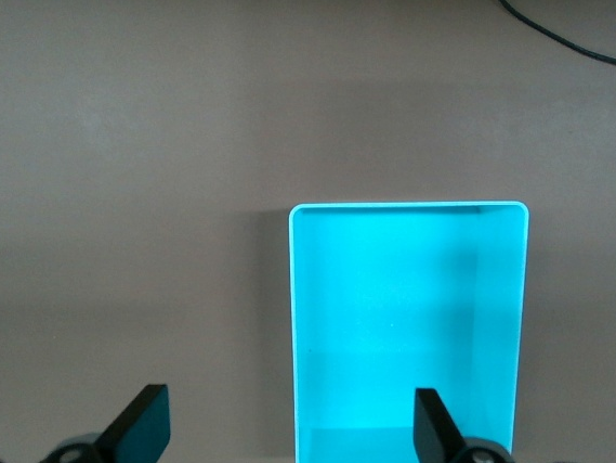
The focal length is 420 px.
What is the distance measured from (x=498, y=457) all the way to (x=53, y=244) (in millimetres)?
561

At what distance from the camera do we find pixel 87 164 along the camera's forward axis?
515 mm

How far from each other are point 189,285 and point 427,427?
446 mm

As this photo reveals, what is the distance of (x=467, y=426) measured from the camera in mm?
541

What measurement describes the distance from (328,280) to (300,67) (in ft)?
0.844

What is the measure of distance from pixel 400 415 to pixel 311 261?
0.786 feet

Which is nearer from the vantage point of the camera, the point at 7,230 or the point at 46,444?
the point at 7,230

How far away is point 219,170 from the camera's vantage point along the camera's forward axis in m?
0.513

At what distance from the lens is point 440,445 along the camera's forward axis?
0.112 m

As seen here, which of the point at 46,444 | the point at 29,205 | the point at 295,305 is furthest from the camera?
the point at 46,444

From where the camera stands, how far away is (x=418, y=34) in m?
0.491

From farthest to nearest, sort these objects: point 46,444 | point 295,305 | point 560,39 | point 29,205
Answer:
1. point 46,444
2. point 29,205
3. point 560,39
4. point 295,305

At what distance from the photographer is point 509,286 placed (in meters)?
0.446

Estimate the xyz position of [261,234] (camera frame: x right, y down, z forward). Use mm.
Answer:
(-57, 4, 522)

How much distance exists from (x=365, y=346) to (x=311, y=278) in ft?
0.376

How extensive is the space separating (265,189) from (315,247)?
3.70 inches

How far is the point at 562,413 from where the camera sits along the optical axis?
545 mm

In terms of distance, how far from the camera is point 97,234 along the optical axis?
0.525 metres

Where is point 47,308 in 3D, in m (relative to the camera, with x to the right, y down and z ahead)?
(-0.331, 0.098, 0.537)

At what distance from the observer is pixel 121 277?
53.1 cm

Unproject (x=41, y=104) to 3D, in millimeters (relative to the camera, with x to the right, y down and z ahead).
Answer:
(-314, -150, 507)

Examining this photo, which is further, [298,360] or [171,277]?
[171,277]

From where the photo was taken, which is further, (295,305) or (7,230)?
(7,230)
